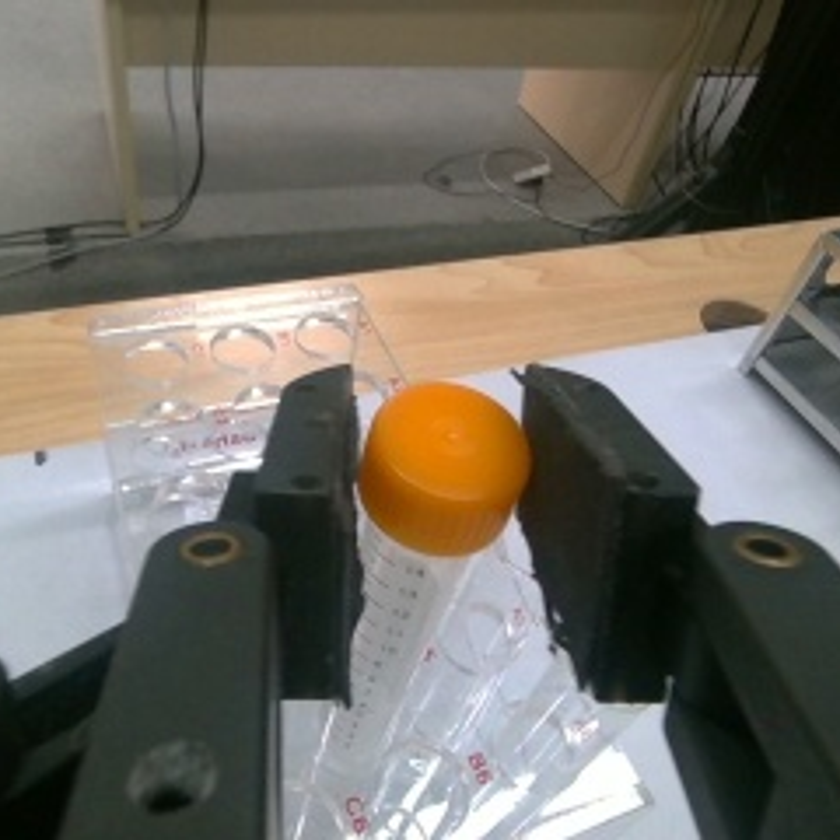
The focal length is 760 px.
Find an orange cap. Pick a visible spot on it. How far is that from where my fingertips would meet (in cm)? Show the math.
Where the fingertips would meet: pixel (424, 470), depth ≈ 11.4 cm
Orange cap: pixel (446, 463), depth ≈ 9.7 cm
Forward = object depth − fingertip depth = 9.7 − 11.4 = -1.7 cm
Right of the fingertips ≈ 0.1 cm
Down from the fingertips ≈ -0.2 cm
Distance = √(forward² + right² + down²) = √((-1.7)² + 0.1² + (-0.2)²) = 1.7 cm
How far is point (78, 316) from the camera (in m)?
0.341
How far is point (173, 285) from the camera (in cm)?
142.6
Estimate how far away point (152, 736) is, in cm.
4.9
